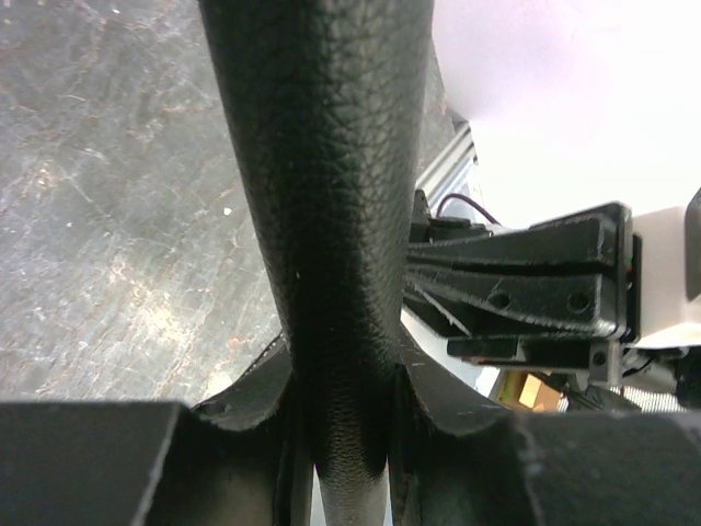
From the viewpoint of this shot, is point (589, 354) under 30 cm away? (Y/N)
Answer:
Y
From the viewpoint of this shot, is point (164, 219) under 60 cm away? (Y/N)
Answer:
Y
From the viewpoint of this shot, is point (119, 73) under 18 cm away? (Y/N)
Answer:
N
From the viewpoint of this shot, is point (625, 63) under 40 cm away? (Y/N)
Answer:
N
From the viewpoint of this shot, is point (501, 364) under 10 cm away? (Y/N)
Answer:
N
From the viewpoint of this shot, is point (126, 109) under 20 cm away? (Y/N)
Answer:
N
